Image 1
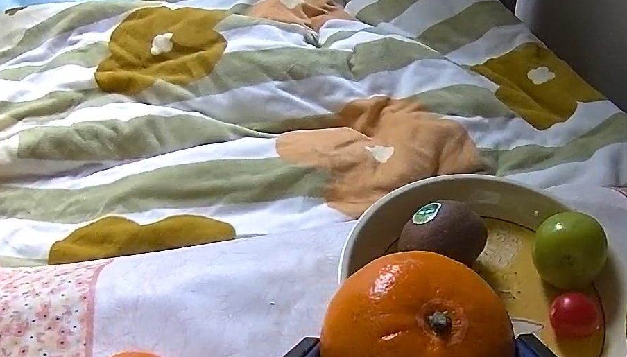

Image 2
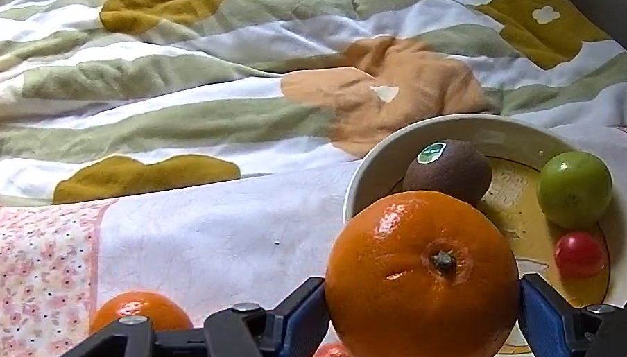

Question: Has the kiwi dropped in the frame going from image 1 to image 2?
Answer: no

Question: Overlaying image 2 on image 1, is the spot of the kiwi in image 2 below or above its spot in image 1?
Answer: above

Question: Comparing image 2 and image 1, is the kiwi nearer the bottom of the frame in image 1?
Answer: yes

